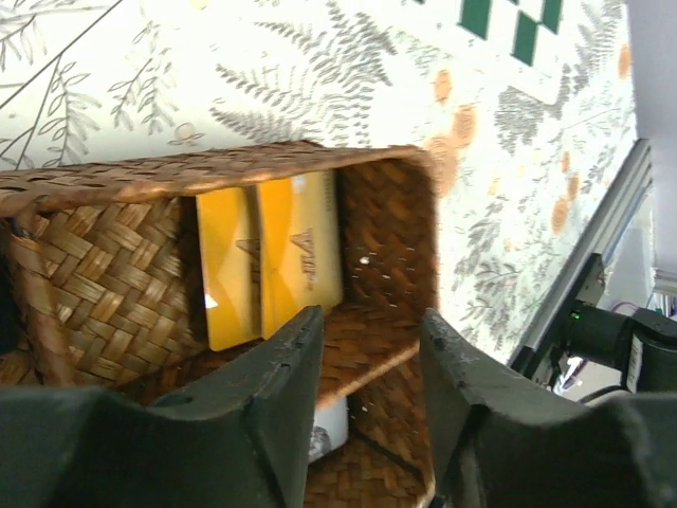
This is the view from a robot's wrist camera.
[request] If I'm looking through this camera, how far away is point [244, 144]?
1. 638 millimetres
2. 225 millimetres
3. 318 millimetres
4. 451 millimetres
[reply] 2
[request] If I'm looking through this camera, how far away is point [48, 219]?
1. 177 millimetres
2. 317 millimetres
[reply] 1
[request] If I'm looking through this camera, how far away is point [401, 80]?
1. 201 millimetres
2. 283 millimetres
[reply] 2
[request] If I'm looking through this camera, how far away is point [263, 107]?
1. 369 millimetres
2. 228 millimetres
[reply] 2
